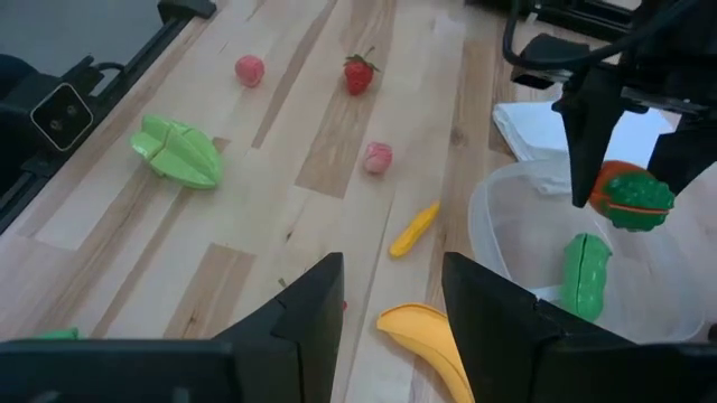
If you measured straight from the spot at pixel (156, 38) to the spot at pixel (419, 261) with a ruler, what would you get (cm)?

Estimated: 36.3 centimeters.

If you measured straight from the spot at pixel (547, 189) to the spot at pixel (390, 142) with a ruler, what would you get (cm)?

Estimated: 16.4 centimeters.

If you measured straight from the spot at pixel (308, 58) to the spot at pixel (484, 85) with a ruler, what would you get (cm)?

Estimated: 21.4 centimeters.

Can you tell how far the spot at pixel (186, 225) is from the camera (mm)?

I'd say 290 millimeters.

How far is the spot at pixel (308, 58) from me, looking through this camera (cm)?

It's 41.5 centimeters away.

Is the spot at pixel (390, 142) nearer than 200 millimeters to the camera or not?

no

